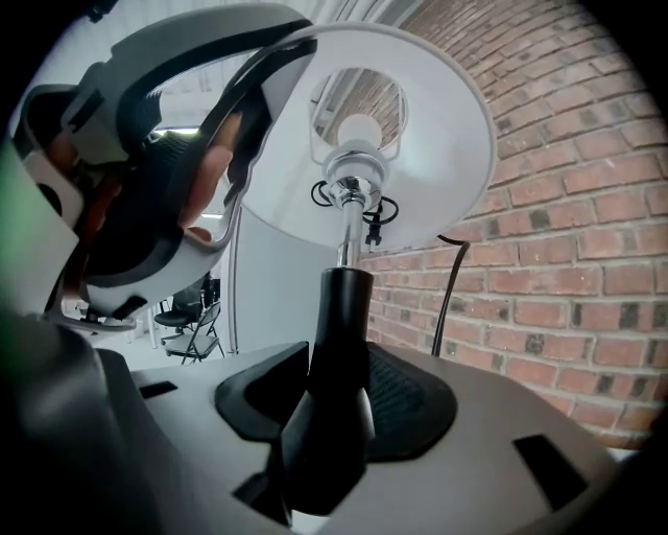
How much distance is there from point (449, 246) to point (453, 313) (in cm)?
17.6

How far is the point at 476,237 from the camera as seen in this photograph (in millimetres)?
292

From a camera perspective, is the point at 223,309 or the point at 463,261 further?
the point at 223,309

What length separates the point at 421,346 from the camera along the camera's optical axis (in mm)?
414

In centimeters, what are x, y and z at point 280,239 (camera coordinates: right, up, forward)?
(-25.3, 12.2, 70.4)

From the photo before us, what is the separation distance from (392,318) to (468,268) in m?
0.310

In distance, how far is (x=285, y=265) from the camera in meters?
0.710

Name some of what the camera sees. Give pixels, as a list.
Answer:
- black stem (339,313)
- shade (428,157)

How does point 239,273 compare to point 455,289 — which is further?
point 239,273

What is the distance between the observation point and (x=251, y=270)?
0.647 meters

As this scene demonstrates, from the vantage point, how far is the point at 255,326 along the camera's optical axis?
64.1cm

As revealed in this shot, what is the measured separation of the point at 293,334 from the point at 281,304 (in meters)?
0.162

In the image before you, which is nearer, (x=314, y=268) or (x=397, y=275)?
(x=397, y=275)

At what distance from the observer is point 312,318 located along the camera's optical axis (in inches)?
29.70

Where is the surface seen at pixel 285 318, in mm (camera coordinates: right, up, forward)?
(-230, -243, 699)

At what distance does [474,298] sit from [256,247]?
0.784 meters

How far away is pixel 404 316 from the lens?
0.490 meters

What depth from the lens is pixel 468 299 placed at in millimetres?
306
